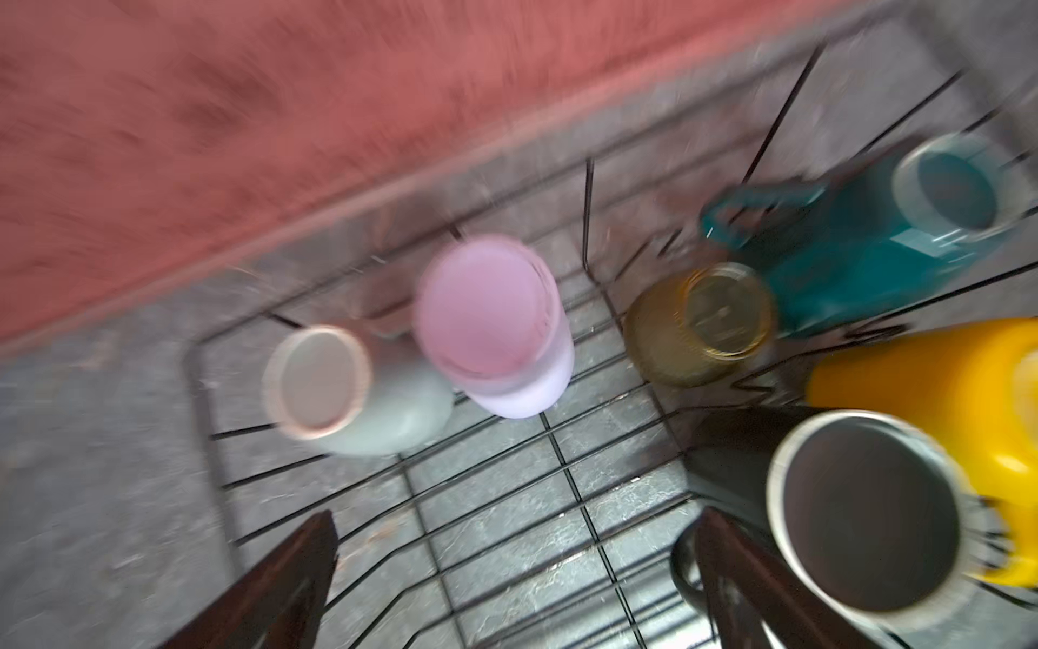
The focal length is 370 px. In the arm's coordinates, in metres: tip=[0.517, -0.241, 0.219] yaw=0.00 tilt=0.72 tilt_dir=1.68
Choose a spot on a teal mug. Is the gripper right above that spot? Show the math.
Teal mug: at (863, 237)
Going straight down, the gripper lands at: (535, 457)
Offset right in the image ≈ 0.159 m
Offset up in the image ≈ 0.103 m
Image right, in the arm's axes = (cos(yaw), sin(yaw)) = (cos(0.00), sin(0.00)) = (1.000, 0.000)
Image up, in the arm's axes = (-sin(yaw), cos(yaw)) = (0.000, 1.000)
Move = offset right × image right + offset up × image up = 0.159 × (1.000, 0.000) + 0.103 × (0.000, 1.000) = (0.159, 0.103) m
Goal = tip + move = (0.517, -0.241) + (0.159, 0.103) = (0.676, -0.138) m
Length of the move = √(0.159² + 0.103²) = 0.189 m
Lined up (within 0.02 m)? 0.189 ≥ 0.02, so no
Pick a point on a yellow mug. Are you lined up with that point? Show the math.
Yellow mug: at (924, 390)
Going straight down, the gripper lands at: (535, 457)
Offset right in the image ≈ 0.191 m
Offset up in the image ≈ 0.038 m
Image right, in the arm's axes = (cos(yaw), sin(yaw)) = (cos(0.00), sin(0.00)) = (1.000, 0.000)
Image up, in the arm's axes = (-sin(yaw), cos(yaw)) = (0.000, 1.000)
Move = offset right × image right + offset up × image up = 0.191 × (1.000, 0.000) + 0.038 × (0.000, 1.000) = (0.191, 0.038) m
Goal = tip + move = (0.517, -0.241) + (0.191, 0.038) = (0.708, -0.203) m
Length of the move = √(0.191² + 0.038²) = 0.195 m
Lined up (within 0.02 m)? 0.195 ≥ 0.02, so no
